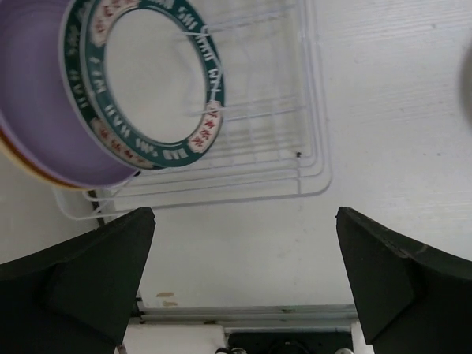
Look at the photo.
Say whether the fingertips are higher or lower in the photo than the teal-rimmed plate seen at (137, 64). Lower.
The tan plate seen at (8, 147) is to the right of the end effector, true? No.
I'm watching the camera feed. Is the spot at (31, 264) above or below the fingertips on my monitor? Below.
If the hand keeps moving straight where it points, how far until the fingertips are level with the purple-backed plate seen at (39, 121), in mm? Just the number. 133
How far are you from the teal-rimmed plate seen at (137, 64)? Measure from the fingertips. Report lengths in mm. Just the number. 224
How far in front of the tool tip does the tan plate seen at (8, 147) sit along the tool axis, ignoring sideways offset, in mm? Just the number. 91
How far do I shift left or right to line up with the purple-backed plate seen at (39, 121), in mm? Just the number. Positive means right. -187
